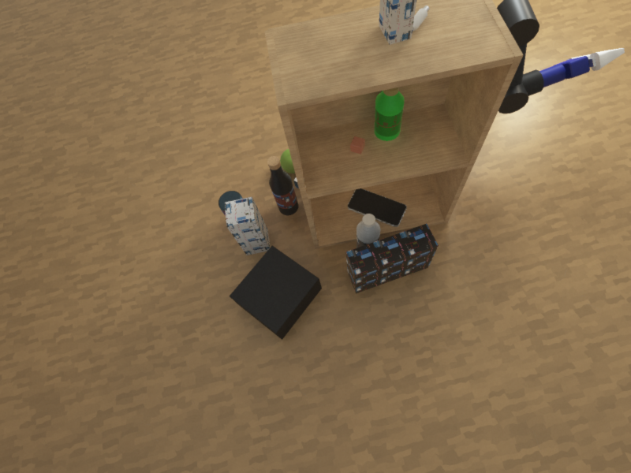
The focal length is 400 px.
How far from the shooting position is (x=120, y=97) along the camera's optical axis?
143.9 centimetres

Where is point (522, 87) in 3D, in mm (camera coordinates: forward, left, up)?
(912, -476, 342)

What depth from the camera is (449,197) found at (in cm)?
101.4

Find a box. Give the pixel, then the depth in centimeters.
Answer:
(247, 225), 97.1 centimeters

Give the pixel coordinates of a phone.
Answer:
(377,206)

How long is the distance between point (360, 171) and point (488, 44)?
0.340 m

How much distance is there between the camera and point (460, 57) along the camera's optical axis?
0.606m

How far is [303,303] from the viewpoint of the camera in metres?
0.994

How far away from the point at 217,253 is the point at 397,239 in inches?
20.38

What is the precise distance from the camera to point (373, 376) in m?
0.958

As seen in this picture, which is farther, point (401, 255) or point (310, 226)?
point (310, 226)

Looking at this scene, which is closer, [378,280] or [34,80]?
[378,280]

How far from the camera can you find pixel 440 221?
43.09 inches

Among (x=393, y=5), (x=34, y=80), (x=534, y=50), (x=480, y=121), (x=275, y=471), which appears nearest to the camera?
(x=393, y=5)

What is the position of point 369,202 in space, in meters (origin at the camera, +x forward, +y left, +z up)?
(1.132, -0.154, 0.096)

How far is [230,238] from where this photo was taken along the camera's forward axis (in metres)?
1.153

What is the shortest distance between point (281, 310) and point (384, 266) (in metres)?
0.271

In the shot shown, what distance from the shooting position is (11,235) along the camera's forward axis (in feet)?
4.055

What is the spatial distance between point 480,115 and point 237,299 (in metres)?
0.677
